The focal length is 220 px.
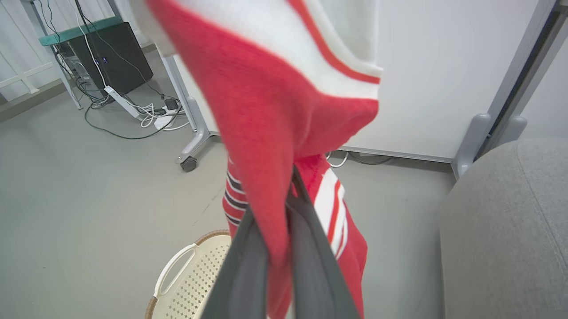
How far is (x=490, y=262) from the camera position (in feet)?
0.86

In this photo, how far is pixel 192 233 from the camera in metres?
0.66

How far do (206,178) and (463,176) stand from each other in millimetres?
770

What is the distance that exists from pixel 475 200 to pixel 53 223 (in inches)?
48.72

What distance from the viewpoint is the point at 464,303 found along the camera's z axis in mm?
288

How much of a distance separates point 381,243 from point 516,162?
0.35 metres

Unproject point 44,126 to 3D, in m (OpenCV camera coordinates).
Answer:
(-1.669, -0.234, 1.433)

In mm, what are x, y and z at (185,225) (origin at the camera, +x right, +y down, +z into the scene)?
(-306, 211, 682)

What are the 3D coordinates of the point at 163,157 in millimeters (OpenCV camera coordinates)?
(-537, -5, 969)

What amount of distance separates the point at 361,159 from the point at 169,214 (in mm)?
702

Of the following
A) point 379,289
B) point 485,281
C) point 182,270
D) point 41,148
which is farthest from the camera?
point 41,148

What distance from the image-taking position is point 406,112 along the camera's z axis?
60.3 cm

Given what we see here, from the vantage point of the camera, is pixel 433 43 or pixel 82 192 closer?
pixel 433 43

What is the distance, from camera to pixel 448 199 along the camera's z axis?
1.454 feet

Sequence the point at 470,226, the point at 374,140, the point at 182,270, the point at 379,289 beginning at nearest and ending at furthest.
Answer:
the point at 470,226
the point at 182,270
the point at 379,289
the point at 374,140

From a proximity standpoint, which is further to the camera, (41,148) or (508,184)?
(41,148)

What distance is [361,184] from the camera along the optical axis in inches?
28.21

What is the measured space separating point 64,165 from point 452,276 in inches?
60.13

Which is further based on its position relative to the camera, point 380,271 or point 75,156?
point 75,156

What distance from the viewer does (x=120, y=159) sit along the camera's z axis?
3.277ft

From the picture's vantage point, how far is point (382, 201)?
0.66 meters

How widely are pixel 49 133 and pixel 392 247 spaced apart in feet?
6.55

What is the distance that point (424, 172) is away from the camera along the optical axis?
0.72 m
